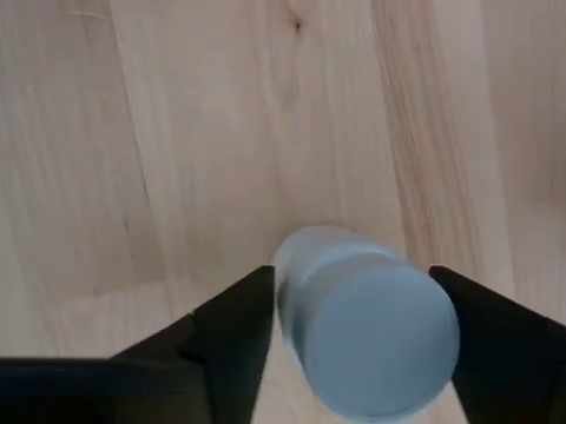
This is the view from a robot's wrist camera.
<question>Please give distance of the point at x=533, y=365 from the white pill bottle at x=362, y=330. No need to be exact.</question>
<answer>About 31 mm.</answer>
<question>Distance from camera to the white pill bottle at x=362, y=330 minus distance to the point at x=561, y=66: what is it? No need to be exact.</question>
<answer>My estimate is -75 mm.</answer>
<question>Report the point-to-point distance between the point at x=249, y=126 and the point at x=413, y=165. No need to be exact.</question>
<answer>The distance is about 66 mm.</answer>
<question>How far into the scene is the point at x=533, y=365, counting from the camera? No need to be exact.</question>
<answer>Around 58 mm.</answer>
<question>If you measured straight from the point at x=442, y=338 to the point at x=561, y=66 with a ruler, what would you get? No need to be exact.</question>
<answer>My estimate is 143 mm.</answer>
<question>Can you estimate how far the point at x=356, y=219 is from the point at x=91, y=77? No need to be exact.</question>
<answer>Best guess: 109 mm.</answer>
